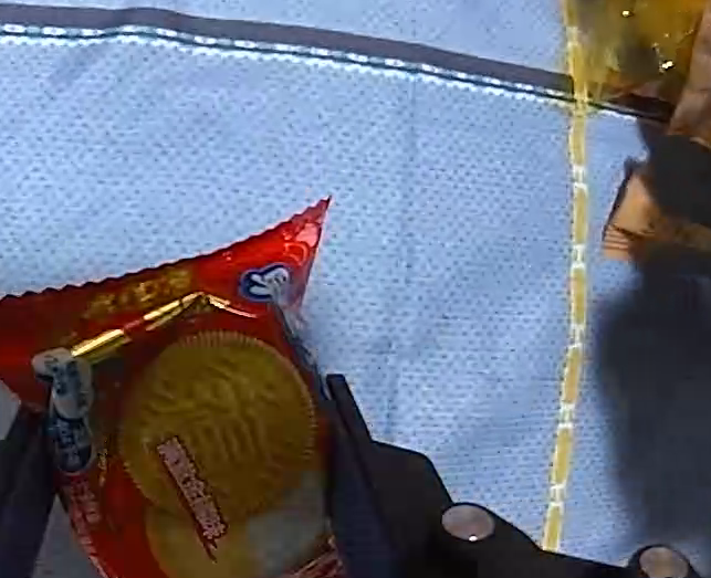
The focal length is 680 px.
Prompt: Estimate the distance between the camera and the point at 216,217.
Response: Approximately 14.3 cm.

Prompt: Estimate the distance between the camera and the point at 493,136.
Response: Approximately 16.4 cm.

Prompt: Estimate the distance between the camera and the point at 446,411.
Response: Approximately 15.8 cm.

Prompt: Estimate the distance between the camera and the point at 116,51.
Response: Approximately 13.9 cm.

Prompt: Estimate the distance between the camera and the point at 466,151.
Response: Approximately 16.1 cm.

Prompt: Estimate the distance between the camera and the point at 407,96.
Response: Approximately 15.7 cm.

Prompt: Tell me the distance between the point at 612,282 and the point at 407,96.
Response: Estimated: 7.3 cm.

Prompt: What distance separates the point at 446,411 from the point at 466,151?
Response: Looks like 6.1 cm.

